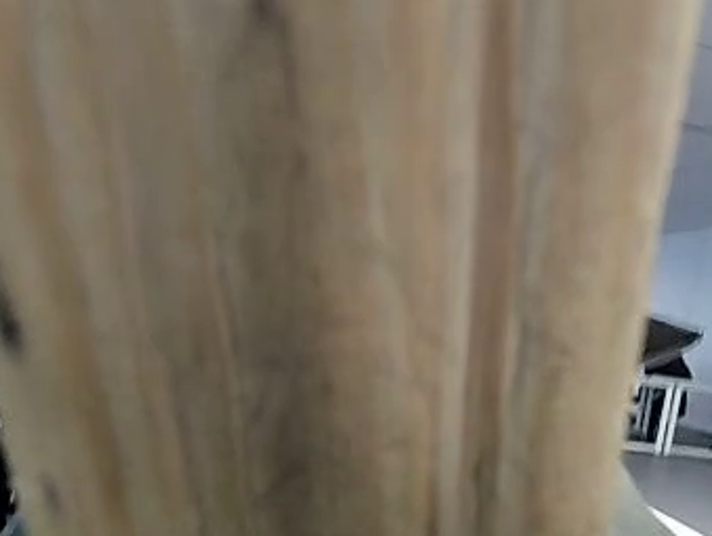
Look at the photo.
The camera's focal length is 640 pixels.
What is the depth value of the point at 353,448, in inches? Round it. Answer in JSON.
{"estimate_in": 2}
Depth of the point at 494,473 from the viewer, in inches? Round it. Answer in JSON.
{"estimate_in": 2}
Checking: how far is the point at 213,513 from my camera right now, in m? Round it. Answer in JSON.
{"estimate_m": 0.05}
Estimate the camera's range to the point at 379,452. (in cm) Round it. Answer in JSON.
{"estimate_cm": 5}
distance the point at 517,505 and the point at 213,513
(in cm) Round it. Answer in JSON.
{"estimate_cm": 3}
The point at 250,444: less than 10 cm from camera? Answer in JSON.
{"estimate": true}
